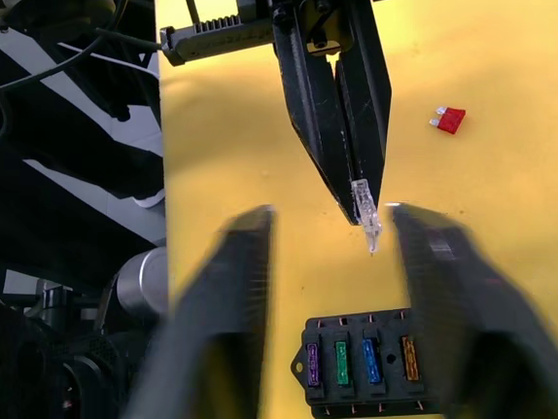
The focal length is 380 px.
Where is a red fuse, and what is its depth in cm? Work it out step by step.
Location: (451, 120)
Endpoints: (435, 111), (460, 123)
Apparent size = √((460 − 435)² + (123 − 111)²) = 28 px
Real size ≈ 1.8 cm
Distance = focal length × real size / apparent size = 380 × 1.8 / 28 = 24.4 cm
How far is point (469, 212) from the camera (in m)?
0.222
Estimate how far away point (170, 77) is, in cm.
35.1
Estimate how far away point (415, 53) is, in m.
0.279
